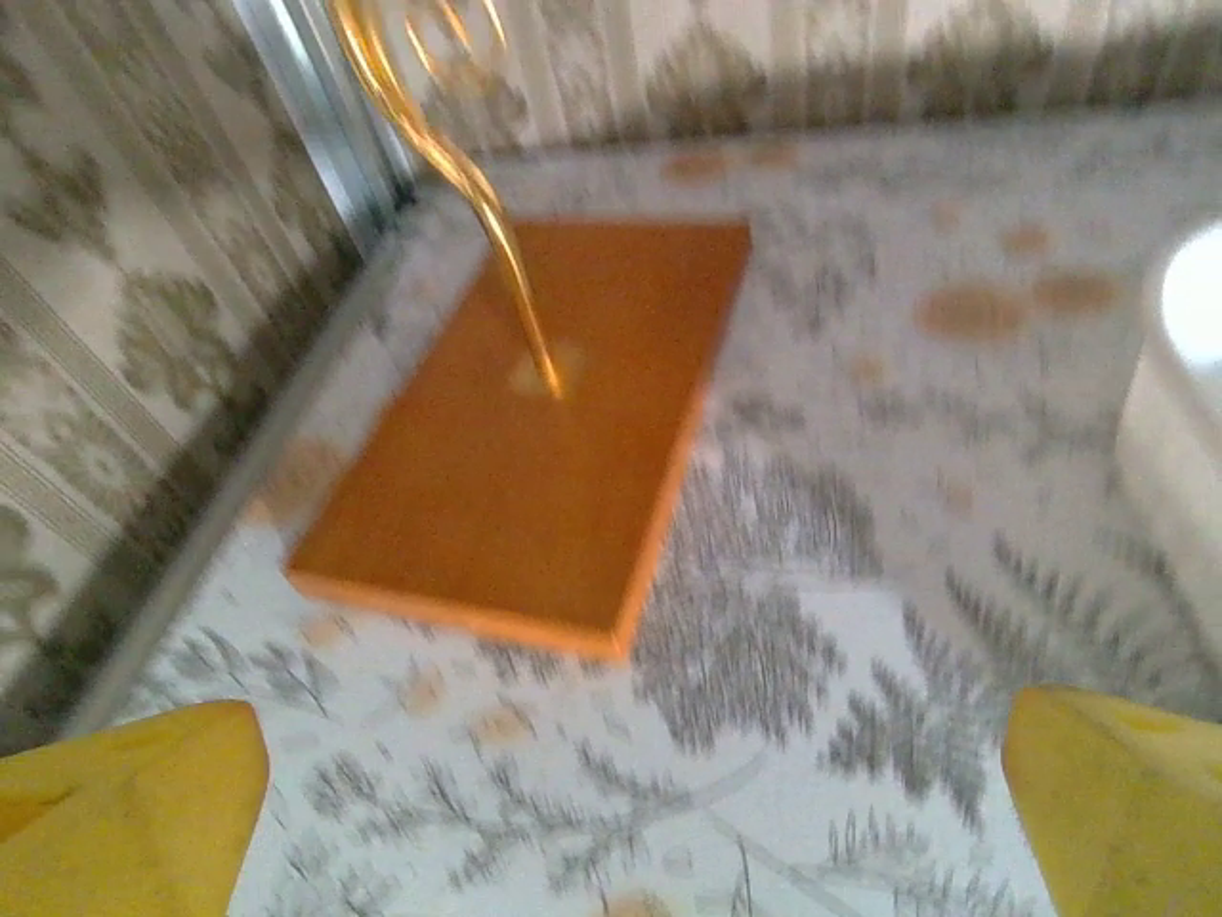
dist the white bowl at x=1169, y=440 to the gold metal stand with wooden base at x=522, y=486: 18.7 centimeters
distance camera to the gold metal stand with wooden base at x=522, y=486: 25.3 centimeters
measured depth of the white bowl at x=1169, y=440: 19.2 centimeters
